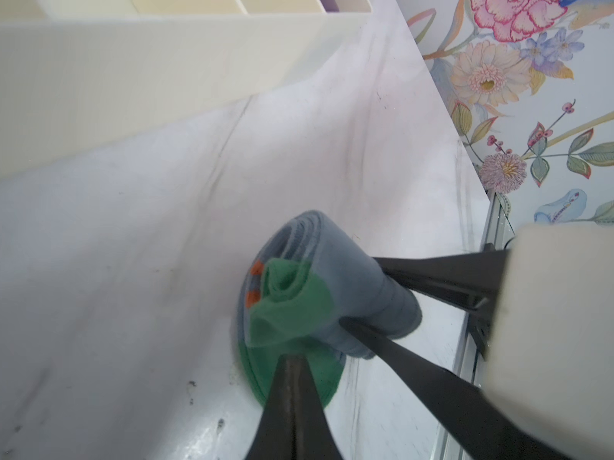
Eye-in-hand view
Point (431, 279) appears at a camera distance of 12.4 cm.
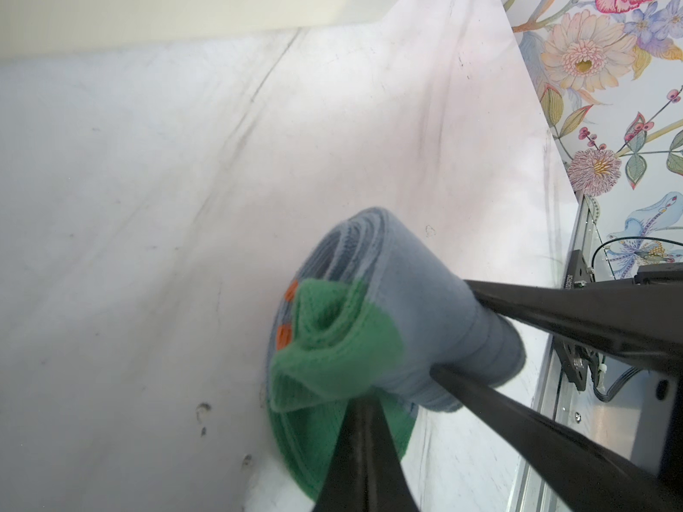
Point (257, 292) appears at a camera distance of 12.0 cm.
